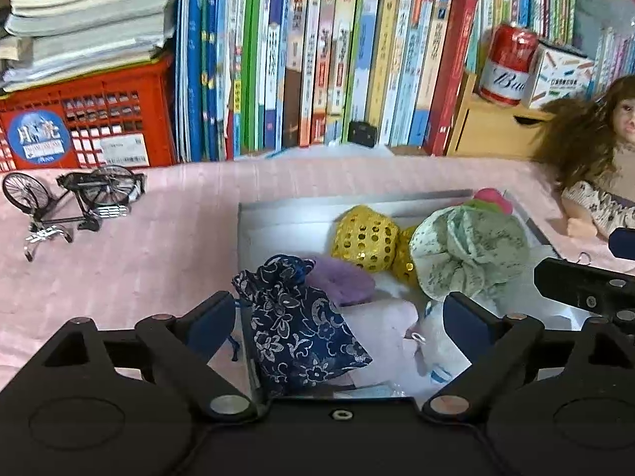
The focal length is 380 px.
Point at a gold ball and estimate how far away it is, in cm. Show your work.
Location: (364, 237)
Opposite edges: (335, 225), (396, 250)
Size in pixels = √((396 - 335)² + (250 - 225)²) = 66 px
Actual size ≈ 6.0 cm
Distance = focal length × actual size / size in pixels = 380 × 6.0 / 66 = 34.5 cm
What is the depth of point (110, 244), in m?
0.320
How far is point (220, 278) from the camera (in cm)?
31.1
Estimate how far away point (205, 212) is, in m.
0.375
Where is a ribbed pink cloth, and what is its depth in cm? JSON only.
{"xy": [93, 286], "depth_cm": 27.8}
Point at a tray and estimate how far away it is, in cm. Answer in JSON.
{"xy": [293, 211], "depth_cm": 36.2}
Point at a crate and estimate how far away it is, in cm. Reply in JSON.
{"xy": [69, 125], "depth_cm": 35.7}
